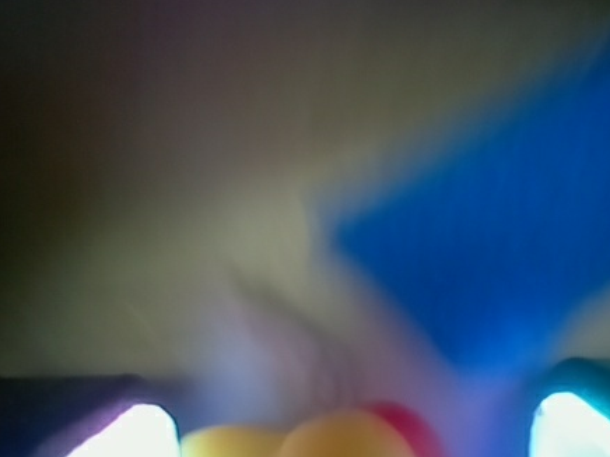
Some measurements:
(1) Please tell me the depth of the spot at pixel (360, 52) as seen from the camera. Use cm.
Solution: Its depth is about 7.1 cm.
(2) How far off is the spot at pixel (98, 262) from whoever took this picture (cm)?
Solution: About 7.7 cm from the camera.
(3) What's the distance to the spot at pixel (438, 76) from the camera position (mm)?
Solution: Estimated at 72 mm.
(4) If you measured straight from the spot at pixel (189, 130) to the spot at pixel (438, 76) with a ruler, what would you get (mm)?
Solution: It's about 40 mm.
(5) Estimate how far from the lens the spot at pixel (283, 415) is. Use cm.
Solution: About 7.8 cm.
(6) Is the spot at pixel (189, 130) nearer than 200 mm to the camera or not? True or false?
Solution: True
